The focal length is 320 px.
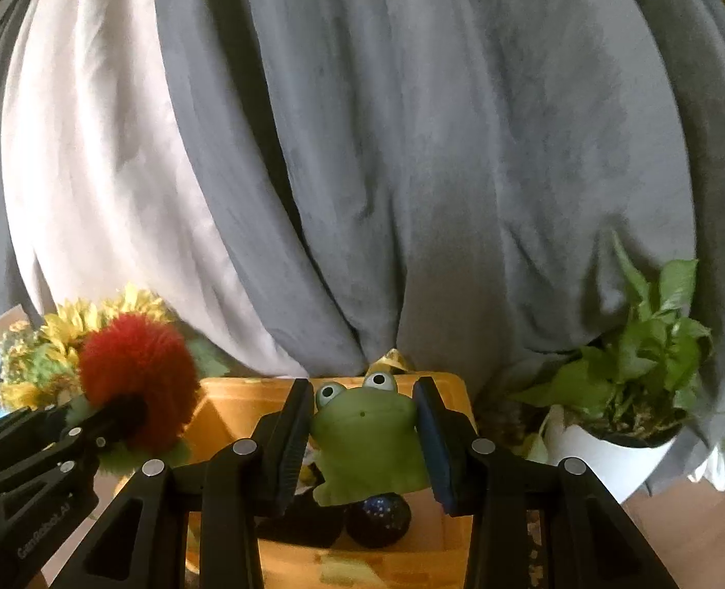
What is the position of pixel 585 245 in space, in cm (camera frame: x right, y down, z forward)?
(21.2, -4.8, 24.6)

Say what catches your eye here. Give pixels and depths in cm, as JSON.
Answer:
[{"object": "white pot", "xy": [616, 412], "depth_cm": 18.2}, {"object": "dark speckled ball", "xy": [379, 515], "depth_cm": 22.8}, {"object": "green frog toy", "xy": [363, 443], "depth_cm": 9.9}, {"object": "orange bin", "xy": [235, 402], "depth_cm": 31.9}]

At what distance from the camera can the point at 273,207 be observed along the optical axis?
27.5 centimetres

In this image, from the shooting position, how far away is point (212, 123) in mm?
240

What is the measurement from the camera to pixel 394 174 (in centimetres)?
29.3

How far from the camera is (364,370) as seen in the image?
36.9 cm

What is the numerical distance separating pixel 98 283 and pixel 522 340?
24.44 inches

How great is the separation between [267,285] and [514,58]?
0.346 m

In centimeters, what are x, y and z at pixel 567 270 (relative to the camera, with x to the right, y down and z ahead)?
(21.2, -2.6, 28.0)

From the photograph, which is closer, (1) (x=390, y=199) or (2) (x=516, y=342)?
(1) (x=390, y=199)

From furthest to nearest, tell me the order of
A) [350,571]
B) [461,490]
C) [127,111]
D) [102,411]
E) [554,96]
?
[127,111], [554,96], [350,571], [102,411], [461,490]

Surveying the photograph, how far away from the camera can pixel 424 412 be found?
0.321 feet

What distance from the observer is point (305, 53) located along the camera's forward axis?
0.220 meters

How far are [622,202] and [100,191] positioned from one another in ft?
1.919

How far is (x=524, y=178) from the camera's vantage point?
28.1cm

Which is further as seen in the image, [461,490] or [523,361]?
[523,361]

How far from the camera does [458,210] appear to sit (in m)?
0.234

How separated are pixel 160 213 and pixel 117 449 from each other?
31.6cm
